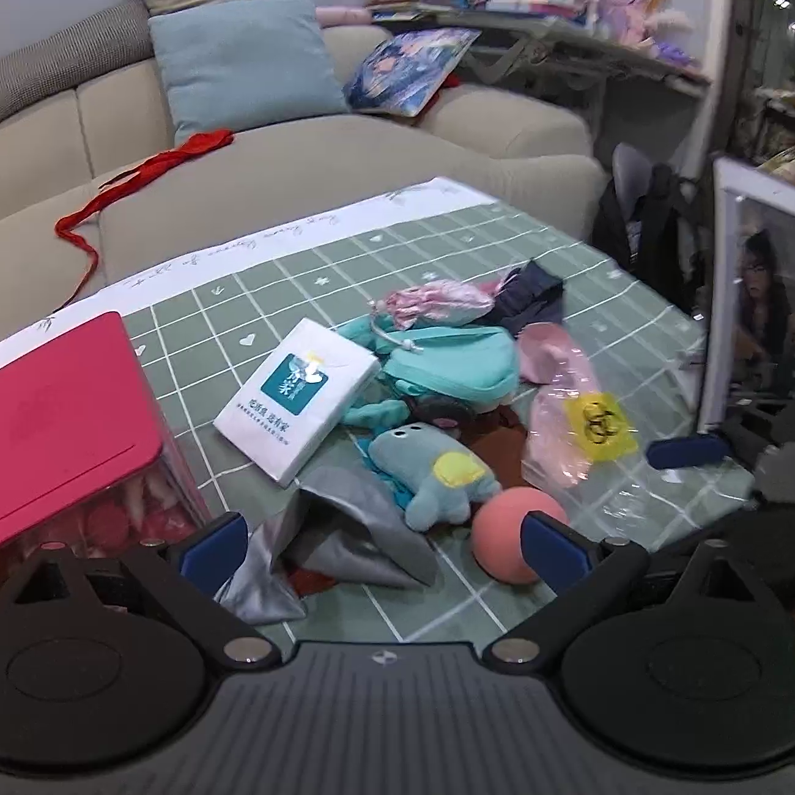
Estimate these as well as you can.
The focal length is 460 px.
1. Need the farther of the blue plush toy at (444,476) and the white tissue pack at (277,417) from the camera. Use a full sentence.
Of the blue plush toy at (444,476) and the white tissue pack at (277,417), the one farther from the camera is the white tissue pack.
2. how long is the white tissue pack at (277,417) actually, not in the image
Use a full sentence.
The actual length of the white tissue pack at (277,417) is close to 98mm.
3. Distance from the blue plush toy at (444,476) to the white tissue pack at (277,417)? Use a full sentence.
A straight line from the white tissue pack at (277,417) to the blue plush toy at (444,476) would be 111mm long.
